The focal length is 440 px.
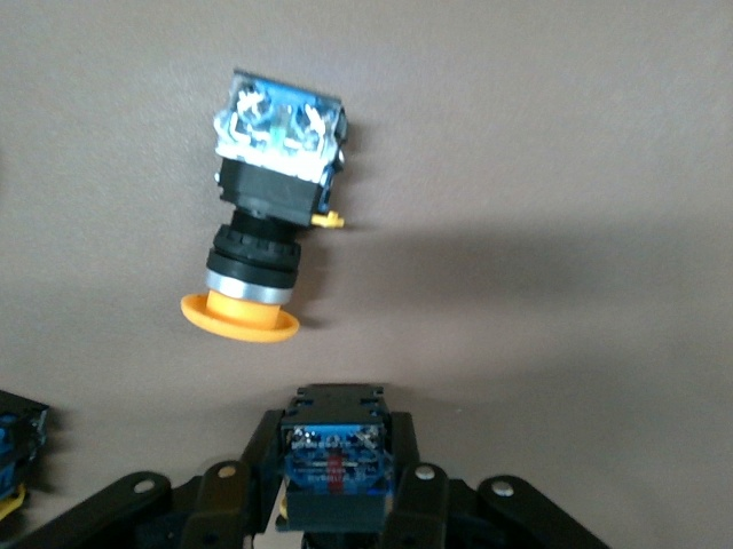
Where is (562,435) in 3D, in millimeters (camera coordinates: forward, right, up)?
(171, 75, -62)

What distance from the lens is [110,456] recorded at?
0.182 metres

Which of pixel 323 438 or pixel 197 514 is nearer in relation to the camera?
pixel 197 514

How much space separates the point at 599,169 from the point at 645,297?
50mm

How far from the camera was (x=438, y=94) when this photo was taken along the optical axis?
153 mm

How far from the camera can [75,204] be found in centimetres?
16.5

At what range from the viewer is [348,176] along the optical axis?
0.159 meters

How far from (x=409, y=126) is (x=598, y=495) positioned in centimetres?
16.1

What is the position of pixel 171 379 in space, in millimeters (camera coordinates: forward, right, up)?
(175, -79, -41)

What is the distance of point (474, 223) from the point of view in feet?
0.523

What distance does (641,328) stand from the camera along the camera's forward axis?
16.3 centimetres

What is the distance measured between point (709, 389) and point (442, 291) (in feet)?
0.354

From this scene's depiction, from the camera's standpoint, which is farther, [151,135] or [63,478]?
[63,478]

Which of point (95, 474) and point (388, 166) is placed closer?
point (388, 166)

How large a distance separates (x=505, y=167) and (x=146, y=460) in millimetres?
183

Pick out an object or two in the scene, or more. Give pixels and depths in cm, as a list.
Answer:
- held button (331, 460): 14.6 cm

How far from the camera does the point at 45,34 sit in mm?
155

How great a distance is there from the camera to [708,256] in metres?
0.157
